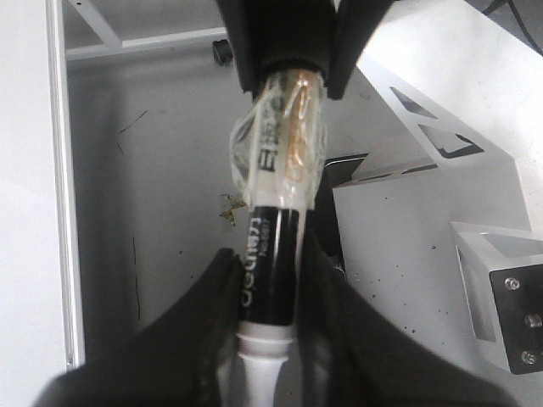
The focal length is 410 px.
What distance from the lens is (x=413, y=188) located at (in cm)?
59.6

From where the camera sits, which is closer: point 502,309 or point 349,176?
point 502,309

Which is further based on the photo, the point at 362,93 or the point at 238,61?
the point at 362,93

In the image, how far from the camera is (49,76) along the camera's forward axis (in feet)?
1.360

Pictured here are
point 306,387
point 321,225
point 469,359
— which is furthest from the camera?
point 321,225

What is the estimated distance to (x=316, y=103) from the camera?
0.370 ft

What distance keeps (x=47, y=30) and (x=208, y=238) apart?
73.0 centimetres

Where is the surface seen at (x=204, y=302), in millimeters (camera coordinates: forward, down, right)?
(89, 25, -15)

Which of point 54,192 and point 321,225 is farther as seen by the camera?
point 321,225

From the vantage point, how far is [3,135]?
36.6 centimetres

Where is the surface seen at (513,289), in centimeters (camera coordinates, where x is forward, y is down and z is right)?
(30.1, 7.5, 17.3)

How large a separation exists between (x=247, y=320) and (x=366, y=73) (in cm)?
32.5

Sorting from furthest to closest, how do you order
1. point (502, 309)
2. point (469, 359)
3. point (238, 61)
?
1. point (469, 359)
2. point (502, 309)
3. point (238, 61)

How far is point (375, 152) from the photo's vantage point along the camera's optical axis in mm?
936

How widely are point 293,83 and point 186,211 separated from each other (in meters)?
1.019

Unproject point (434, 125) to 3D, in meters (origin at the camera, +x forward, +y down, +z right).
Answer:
(0.429, -0.061, 0.167)

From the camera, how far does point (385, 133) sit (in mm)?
1126

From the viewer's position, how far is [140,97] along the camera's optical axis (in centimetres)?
115.7

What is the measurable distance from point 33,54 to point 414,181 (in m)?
0.486

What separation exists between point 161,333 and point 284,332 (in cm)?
4.0

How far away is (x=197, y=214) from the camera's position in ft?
3.601

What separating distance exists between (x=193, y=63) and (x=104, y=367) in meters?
1.192

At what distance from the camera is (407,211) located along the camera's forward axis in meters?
0.615
